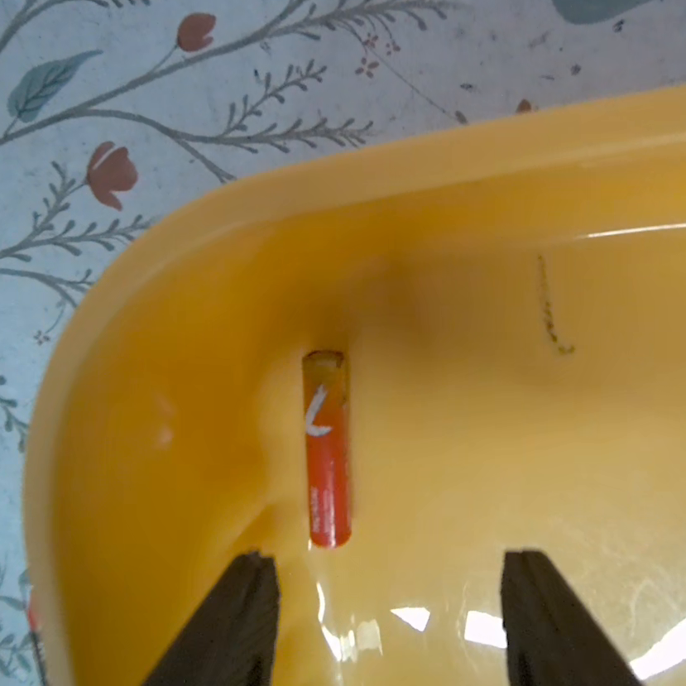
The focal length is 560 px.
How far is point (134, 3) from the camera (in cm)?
14.1
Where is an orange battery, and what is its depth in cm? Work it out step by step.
Pixel: (323, 363)
Edge pixels: (324, 350), (332, 547)
Size in pixels = sqrt((332 - 324)**2 + (547 - 350)**2) = 197 px
Actual size ~ 4.4 cm
Distance = focal length * actual size / size in pixels = 560 * 4.4 / 197 = 12.5 cm
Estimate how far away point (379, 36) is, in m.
0.13
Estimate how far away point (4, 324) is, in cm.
15.8
